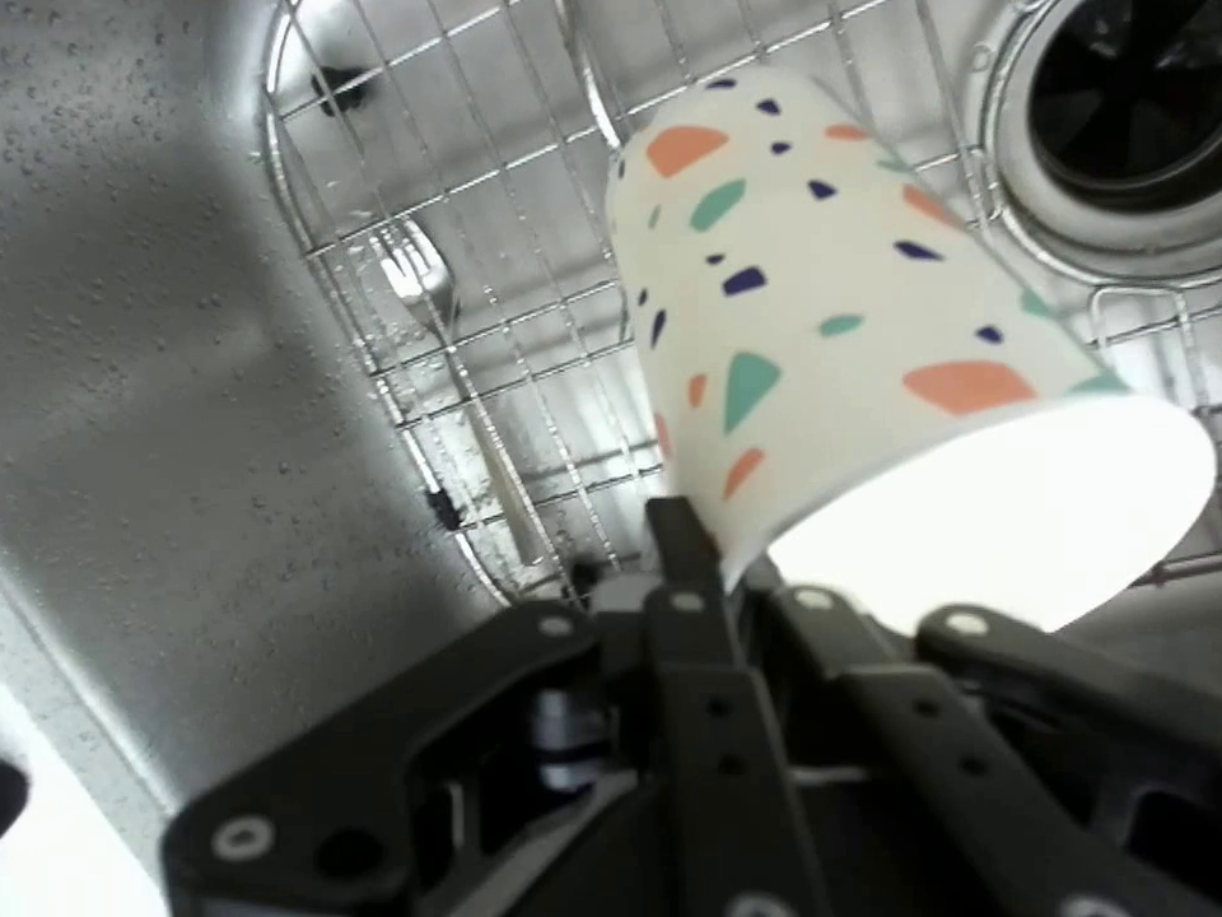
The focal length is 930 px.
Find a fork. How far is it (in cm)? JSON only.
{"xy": [416, 269], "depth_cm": 41.8}
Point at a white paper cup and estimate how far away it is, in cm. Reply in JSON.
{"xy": [914, 447], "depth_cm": 12.5}
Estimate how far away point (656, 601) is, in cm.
12.8
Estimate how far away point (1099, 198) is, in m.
0.369
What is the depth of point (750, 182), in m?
0.180
